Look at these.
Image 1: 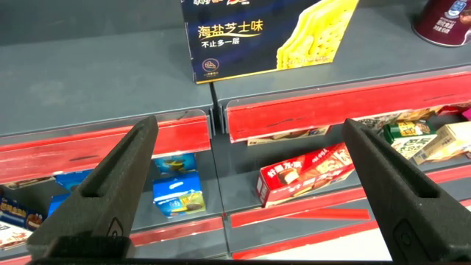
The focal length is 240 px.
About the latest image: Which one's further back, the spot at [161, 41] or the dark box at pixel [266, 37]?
the spot at [161, 41]
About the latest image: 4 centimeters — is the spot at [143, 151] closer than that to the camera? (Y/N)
N
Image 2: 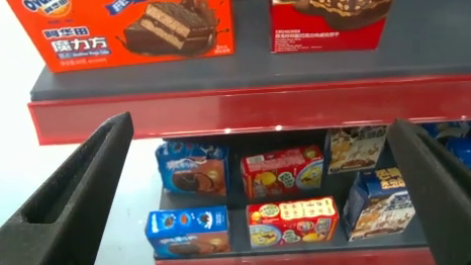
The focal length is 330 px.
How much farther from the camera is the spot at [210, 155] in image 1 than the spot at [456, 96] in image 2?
38.5 centimeters
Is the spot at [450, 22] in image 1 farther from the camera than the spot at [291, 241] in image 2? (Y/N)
N
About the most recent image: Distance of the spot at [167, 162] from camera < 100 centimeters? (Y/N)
Y
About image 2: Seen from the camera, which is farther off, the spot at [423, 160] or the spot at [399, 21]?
the spot at [399, 21]
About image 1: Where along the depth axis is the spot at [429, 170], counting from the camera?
63.4 centimeters
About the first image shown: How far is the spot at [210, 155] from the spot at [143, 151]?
56.7 centimeters
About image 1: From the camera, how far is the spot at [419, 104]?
28.6 centimeters
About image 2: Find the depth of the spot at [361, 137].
58.5 centimeters
